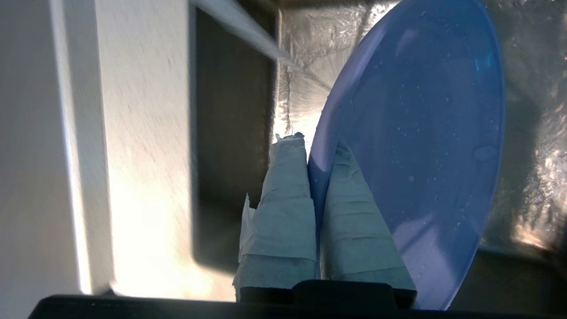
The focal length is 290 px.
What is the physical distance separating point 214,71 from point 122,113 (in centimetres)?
14.3

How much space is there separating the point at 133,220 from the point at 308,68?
0.38m

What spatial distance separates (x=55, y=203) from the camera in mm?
406

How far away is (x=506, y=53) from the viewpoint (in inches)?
15.98

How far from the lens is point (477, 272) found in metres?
0.40

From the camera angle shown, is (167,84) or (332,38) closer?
(167,84)

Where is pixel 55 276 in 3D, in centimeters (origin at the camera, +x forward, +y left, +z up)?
(42.0, 34.0, -17.4)

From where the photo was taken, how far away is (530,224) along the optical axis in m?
0.42

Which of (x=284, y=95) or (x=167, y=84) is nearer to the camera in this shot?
(x=167, y=84)

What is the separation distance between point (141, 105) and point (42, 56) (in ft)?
0.44

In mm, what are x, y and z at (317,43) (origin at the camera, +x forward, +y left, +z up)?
(499, -58, 203)

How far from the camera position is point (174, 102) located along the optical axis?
369 millimetres

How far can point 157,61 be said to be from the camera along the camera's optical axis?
14.50 inches

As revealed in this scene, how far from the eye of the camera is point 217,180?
0.44 m

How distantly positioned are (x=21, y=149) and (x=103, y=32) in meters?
0.19

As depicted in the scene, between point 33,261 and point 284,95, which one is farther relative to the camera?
point 284,95

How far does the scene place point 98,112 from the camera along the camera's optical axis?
1.365 ft

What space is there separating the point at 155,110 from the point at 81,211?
0.20m

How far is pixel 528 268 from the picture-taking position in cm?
40.9

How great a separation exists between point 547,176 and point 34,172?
718 millimetres

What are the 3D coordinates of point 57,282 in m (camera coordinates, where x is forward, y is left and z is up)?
(0.425, 0.339, -0.184)
